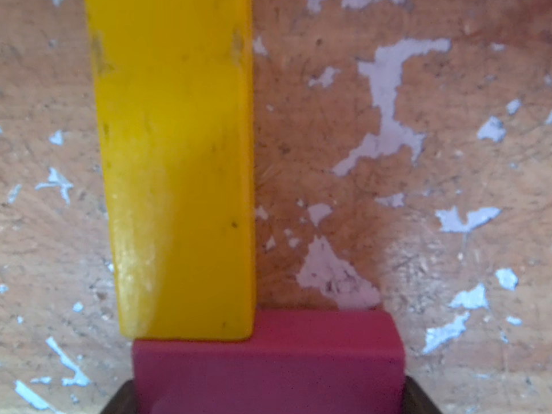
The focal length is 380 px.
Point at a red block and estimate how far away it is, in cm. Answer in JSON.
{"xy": [294, 392], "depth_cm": 8.5}
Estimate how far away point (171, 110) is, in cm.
7.4
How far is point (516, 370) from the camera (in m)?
0.100
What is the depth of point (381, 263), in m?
0.095
